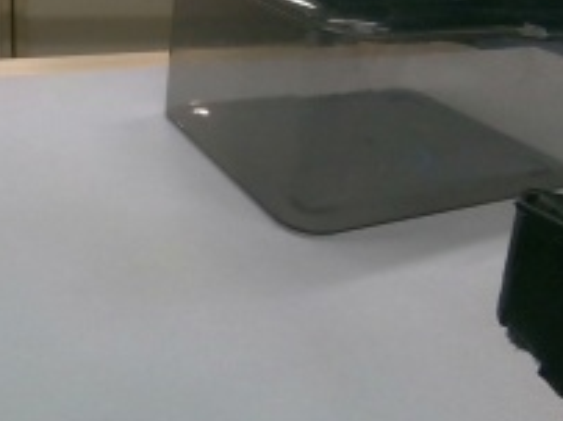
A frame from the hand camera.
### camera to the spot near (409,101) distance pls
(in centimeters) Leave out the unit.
27.4

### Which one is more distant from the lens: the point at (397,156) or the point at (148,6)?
point at (148,6)

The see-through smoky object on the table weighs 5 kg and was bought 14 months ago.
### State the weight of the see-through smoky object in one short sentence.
The see-through smoky object weighs 5 kg.

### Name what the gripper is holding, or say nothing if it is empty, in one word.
Nothing

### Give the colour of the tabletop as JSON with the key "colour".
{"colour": "white"}

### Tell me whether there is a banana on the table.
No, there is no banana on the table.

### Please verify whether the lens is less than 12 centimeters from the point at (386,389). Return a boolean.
false

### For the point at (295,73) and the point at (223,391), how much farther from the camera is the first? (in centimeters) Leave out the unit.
6.2

